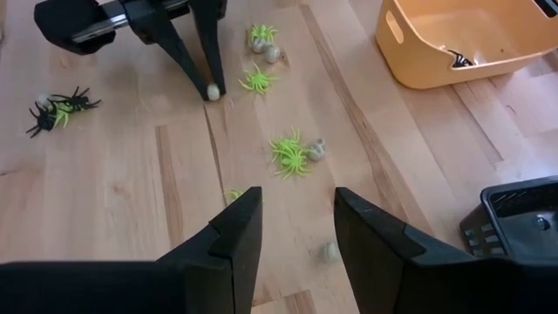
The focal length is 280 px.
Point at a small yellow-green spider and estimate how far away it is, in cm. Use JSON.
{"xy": [258, 79], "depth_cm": 25.9}
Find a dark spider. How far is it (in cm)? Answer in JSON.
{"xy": [45, 118], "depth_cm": 23.6}
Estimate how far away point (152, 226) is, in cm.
20.6
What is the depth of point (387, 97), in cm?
25.7
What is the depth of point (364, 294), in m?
0.080
